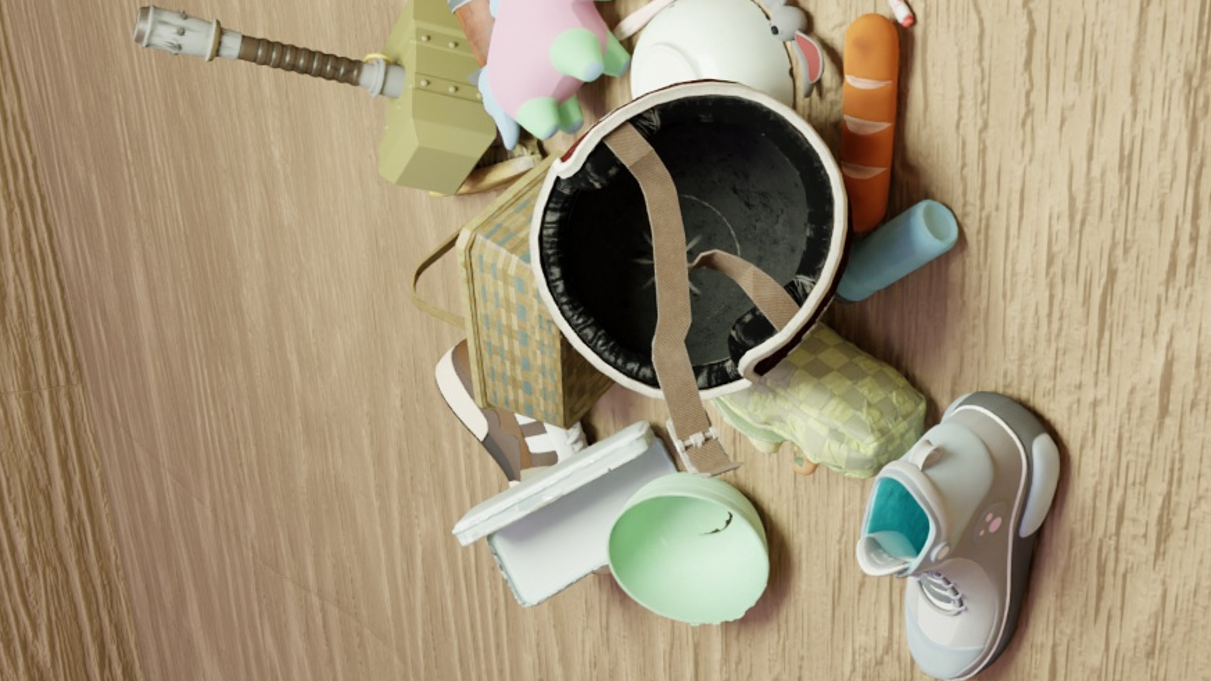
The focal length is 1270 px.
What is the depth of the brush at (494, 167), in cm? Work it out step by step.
Opposite edges: (456, 195), (537, 140)
Physical span across the view ≈ 10.2 cm
Apparent span = √((537 - 456)² + (195 - 140)²) = 98 px
Distance = focal length · physical span / apparent span = 1270 · 10.2 / 98 = 132.2 cm
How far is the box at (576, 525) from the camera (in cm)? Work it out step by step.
Opposite edges: (460, 544), (655, 434)
Physical span across the view ≈ 21.4 cm
Apparent span = √((655 - 460)² + (544 - 434)²) = 224 px
Distance = focal length · physical span / apparent span = 1270 · 21.4 / 224 = 121.3 cm
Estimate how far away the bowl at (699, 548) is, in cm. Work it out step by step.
Opposite edges: (607, 548), (769, 548)
Physical span across the view ≈ 14.9 cm
Apparent span = 769 - 607 = 162 px
Distance = focal length · physical span / apparent span = 1270 · 14.9 / 162 = 116.8 cm
